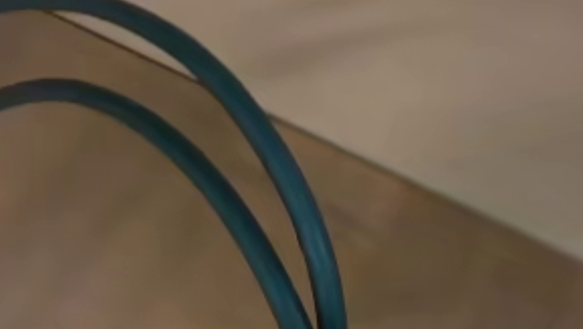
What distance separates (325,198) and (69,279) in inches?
5.70

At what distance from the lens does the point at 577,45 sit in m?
0.240

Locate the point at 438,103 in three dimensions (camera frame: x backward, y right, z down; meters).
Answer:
(-0.311, 0.071, -0.029)

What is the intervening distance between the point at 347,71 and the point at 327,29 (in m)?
0.027

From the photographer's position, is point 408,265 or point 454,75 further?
point 408,265

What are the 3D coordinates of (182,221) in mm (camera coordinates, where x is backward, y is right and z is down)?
(-369, -60, 31)

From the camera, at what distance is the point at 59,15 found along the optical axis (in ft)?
1.420

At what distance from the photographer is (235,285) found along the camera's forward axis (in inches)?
13.80

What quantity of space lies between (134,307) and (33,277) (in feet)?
0.188

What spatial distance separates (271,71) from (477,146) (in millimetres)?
119

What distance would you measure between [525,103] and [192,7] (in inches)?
7.10

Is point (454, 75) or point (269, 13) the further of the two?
point (269, 13)

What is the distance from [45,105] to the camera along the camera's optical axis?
0.405 m

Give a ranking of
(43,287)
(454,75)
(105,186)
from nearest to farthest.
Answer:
(454,75) < (43,287) < (105,186)

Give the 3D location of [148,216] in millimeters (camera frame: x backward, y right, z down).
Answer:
(-370, -79, 29)

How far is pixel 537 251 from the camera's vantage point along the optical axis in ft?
1.176

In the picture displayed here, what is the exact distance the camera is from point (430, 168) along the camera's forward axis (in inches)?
14.12

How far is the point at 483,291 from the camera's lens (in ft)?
1.141

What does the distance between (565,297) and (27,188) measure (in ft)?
0.999

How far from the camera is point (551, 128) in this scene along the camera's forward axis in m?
0.284

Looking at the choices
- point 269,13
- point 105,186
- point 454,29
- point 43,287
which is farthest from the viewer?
point 105,186

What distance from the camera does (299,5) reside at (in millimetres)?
307

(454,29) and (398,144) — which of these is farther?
(398,144)
